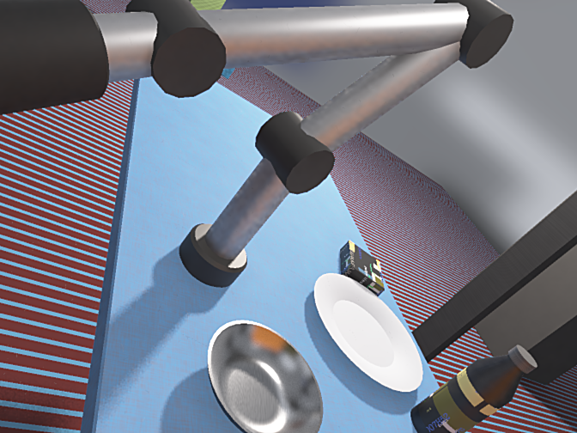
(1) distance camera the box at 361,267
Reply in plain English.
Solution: The depth is 76.9 cm.
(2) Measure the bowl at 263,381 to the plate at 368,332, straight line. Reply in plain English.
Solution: Close to 25.5 cm.
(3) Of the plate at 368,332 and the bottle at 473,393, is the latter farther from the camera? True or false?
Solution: false
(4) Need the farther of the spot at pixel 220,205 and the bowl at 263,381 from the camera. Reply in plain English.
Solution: It's the spot at pixel 220,205.
